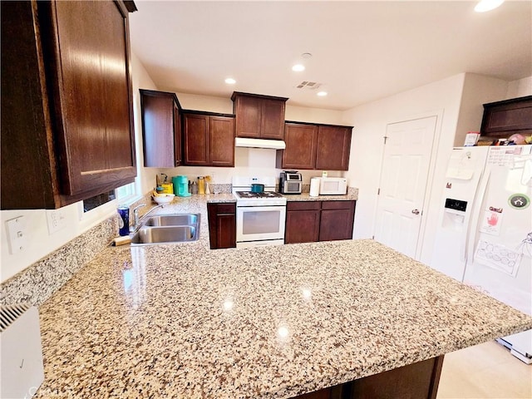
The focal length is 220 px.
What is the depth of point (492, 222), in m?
1.90
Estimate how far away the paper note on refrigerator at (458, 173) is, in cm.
214.3
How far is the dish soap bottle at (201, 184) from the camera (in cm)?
348.2
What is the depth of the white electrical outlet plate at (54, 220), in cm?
89.8
